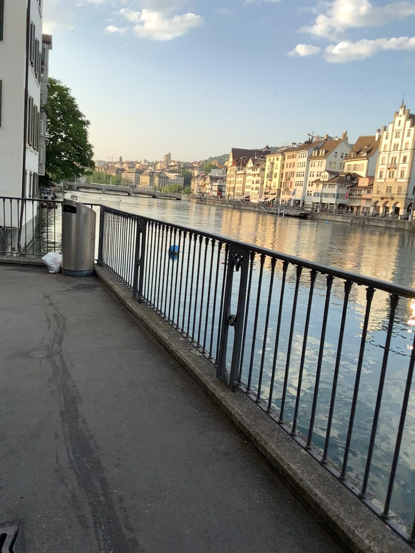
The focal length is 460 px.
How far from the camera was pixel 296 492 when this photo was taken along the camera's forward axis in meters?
2.26

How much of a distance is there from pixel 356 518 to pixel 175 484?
0.86 metres

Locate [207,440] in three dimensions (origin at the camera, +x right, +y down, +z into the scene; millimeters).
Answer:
(-5, 974, 2703)

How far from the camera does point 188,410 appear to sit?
10.0 feet

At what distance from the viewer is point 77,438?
262 centimetres

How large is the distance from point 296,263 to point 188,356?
1.56 meters

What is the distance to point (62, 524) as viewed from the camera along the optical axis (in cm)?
197

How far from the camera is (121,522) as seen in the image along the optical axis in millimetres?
2000

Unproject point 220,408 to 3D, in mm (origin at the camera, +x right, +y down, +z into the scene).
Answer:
(79, 878, 3029)

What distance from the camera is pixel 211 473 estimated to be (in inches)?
94.3

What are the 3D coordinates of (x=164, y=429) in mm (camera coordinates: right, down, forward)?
(-267, 940, 2789)

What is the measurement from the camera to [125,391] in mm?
3275

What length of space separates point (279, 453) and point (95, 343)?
7.53 feet

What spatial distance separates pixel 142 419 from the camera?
2898mm

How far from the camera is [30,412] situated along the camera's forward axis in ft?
9.39
